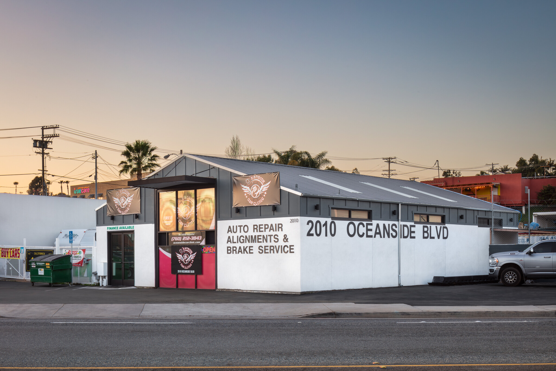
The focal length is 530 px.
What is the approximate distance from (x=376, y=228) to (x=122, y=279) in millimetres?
13200

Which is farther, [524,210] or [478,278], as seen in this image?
[524,210]

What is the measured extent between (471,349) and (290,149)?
5068 cm

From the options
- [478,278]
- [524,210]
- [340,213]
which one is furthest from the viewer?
[524,210]

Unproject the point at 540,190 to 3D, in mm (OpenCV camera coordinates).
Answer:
(34142, 707, 69062)

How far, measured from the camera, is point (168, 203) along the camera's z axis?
25.4 metres

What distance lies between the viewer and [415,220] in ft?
80.7

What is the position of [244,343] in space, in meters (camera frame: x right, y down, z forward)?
(-0.60, 2.80, 9.45)

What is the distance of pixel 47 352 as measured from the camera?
339 inches

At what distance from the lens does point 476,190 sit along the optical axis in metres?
67.4

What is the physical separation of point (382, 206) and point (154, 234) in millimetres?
10838

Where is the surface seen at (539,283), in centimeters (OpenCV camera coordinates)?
(1191, 448, 2417)

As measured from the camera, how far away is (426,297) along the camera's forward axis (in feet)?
58.6

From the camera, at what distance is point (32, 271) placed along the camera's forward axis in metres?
27.0

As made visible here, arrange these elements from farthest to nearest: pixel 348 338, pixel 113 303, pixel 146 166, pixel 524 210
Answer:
pixel 524 210
pixel 146 166
pixel 113 303
pixel 348 338

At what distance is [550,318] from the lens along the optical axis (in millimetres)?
13023

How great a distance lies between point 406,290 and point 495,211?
11091 millimetres

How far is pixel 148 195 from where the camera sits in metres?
26.2

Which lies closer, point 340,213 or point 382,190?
point 340,213

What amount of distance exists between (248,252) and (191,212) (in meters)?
4.10

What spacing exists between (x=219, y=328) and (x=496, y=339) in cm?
552

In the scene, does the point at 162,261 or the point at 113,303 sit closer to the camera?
the point at 113,303

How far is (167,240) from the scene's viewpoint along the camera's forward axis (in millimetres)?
25188
